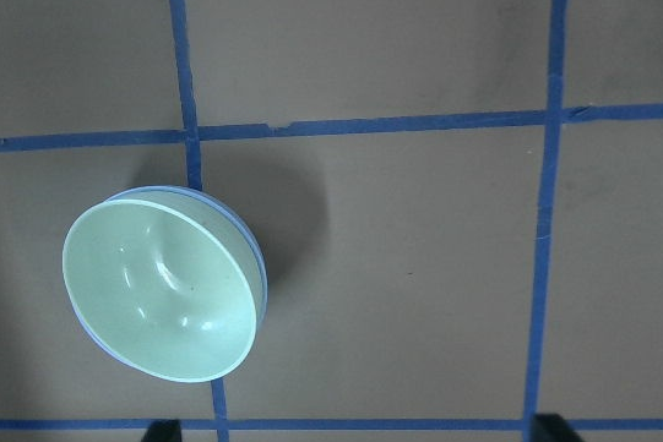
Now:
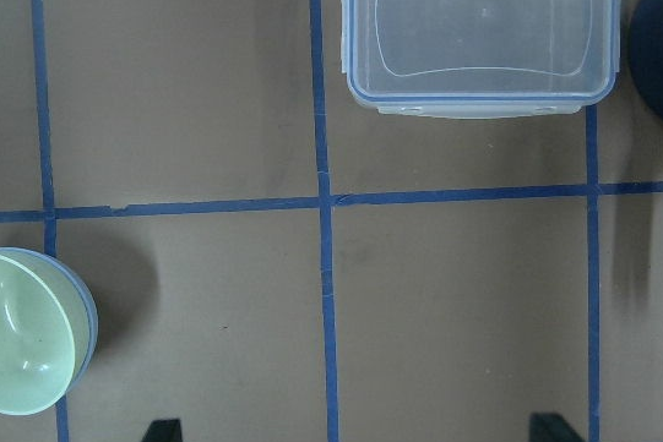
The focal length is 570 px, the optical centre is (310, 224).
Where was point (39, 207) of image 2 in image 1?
[179, 126]
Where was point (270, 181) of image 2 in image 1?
[481, 90]
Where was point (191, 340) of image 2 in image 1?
[368, 288]
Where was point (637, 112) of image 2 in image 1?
out of view
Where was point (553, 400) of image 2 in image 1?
out of view
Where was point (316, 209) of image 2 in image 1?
[541, 127]
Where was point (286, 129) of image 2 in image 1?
[509, 15]
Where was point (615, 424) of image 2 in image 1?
out of view
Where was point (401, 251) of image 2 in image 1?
[648, 183]
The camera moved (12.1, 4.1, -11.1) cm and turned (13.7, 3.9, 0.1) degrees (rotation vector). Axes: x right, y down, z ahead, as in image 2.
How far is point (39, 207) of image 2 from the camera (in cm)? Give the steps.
Match in image 1: (179, 126)
Lens distortion: small
Without the rotation = (179, 126) rotated by (-13.7, -3.9, -0.1) degrees = (139, 263)
Shift in x = 139 - 39 = 100 px
Pixels from centre = 139 - 310 = -171 px
Depth = (focal length * move right - pixels from centre * move ahead) / shift = (570 * 12.1 - (-171) * (-11.1)) / 100 = (6897 - 1898.1) / 100 = 4998.9 / 100 = 50.0 cm
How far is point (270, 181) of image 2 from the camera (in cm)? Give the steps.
Match in image 1: (481, 90)
Lens distortion: small
Without the rotation = (481, 90) rotated by (-13.7, -3.9, -0.1) degrees = (435, 230)
Shift in x = 435 - 270 = 165 px
Pixels from centre = 435 - 310 = 125 px
Depth = (focal length * move right - pixels from centre * move ahead) / shift = (570 * 12.1 - 125 * (-11.1)) / 165 = (6897 - (-1387.5)) / 165 = 8284.5 / 165 = 50.2 cm
